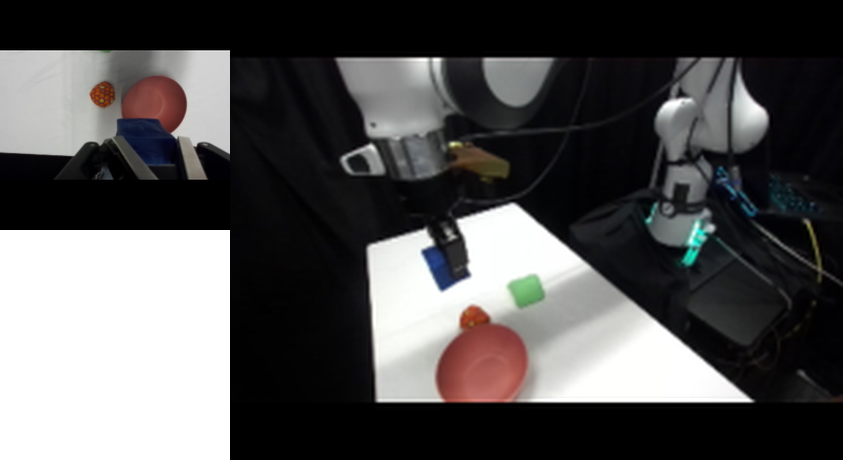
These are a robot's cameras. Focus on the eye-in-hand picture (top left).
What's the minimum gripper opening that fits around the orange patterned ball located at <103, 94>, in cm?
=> It's about 6.8 cm across.
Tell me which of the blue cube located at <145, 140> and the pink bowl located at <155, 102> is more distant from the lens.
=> The pink bowl is deeper.
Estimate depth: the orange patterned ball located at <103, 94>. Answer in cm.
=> I'd say 33.0 cm.
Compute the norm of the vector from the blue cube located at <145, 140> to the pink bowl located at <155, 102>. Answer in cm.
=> It comes to 29.5 cm.
